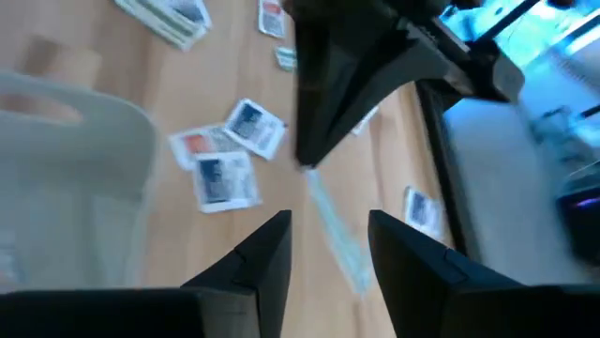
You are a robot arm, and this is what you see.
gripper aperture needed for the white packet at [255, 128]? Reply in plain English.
Around 5.1 centimetres across.
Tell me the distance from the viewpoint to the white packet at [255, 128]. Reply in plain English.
The camera is 28.3 centimetres from the white packet at [255, 128].
